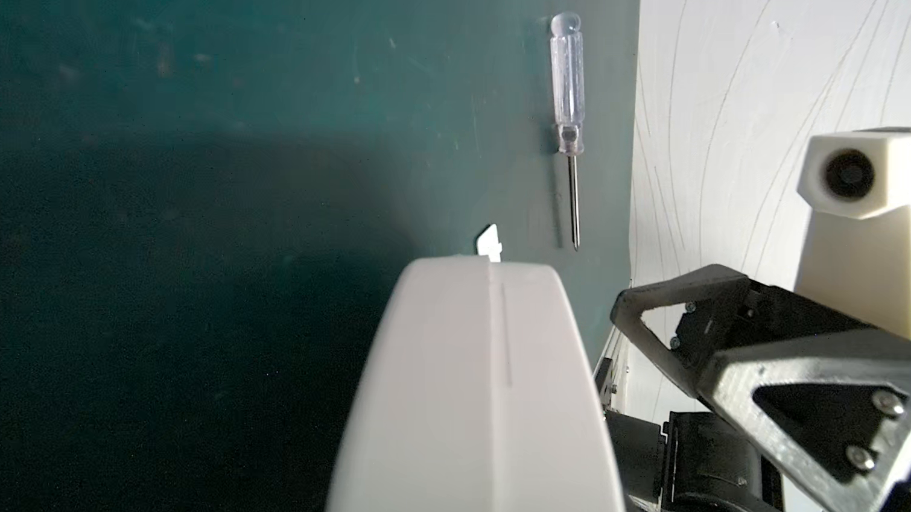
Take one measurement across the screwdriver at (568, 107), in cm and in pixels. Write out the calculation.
Physical size ≈ 14.1 cm
Edge pixels: (565, 12), (573, 246)
Size in pixels = √((573 - 565)² + (246 - 12)²) = 234 px
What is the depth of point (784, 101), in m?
0.51
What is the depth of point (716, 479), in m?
0.33
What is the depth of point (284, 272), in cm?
8.5
